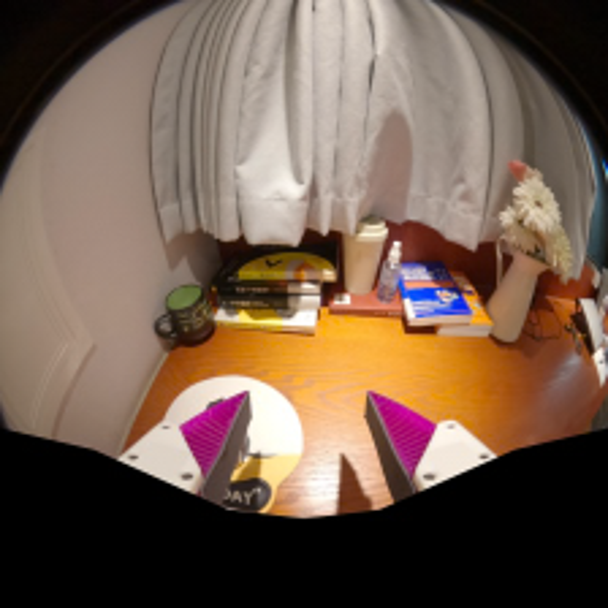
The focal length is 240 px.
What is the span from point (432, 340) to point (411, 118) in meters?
0.433

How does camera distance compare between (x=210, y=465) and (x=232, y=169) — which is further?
(x=232, y=169)

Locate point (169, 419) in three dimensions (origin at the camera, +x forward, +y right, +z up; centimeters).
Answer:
(31.4, -22.6, -19.4)

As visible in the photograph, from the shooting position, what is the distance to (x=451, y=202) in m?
0.362

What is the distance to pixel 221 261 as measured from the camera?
0.650 m

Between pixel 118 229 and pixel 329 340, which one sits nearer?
pixel 118 229

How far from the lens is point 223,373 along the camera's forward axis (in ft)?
1.301

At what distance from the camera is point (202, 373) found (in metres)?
0.396

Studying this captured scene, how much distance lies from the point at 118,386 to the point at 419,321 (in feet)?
1.846

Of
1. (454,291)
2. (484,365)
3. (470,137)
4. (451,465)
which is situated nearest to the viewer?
(451,465)

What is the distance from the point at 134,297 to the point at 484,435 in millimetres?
643

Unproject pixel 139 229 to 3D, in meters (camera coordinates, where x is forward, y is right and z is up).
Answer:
(0.324, -0.286, 0.128)

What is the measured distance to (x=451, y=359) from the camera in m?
0.391

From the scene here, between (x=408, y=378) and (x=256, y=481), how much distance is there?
11.63 inches

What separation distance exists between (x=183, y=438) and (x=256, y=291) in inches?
15.96

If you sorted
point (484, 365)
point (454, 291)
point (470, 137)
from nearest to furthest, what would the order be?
point (470, 137)
point (484, 365)
point (454, 291)

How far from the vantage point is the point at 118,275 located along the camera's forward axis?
11.33 inches

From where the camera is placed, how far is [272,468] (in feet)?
0.863

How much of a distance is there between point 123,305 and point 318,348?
0.360m

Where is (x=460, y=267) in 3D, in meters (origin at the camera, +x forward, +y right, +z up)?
(0.556, 0.435, 0.100)

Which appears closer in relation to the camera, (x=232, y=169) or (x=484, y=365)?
(x=232, y=169)

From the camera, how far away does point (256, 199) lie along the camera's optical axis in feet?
1.045

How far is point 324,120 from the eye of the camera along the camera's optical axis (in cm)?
26.5
